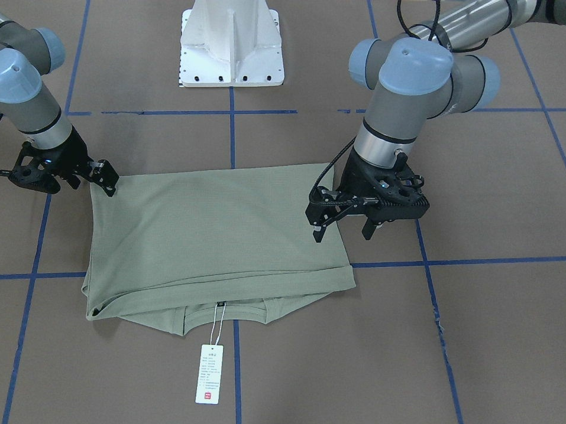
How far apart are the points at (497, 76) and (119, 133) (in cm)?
77.3
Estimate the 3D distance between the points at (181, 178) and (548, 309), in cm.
80.1
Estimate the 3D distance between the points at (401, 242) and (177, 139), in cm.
56.0
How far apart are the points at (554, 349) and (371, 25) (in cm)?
90.8
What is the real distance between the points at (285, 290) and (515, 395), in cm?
46.3
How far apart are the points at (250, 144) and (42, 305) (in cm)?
55.2
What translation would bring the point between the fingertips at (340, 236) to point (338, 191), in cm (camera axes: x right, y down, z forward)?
-1.7, -7.3, -7.2
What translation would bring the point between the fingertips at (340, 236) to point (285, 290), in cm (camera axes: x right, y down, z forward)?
-8.6, 11.4, 12.4
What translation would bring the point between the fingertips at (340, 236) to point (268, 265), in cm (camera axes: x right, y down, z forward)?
-12.0, 6.7, 14.5
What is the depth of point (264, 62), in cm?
105.9
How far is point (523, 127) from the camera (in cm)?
101.9
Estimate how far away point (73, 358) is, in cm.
75.1
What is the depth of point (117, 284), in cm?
80.2
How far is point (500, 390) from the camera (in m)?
0.757
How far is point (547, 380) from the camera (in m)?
0.769
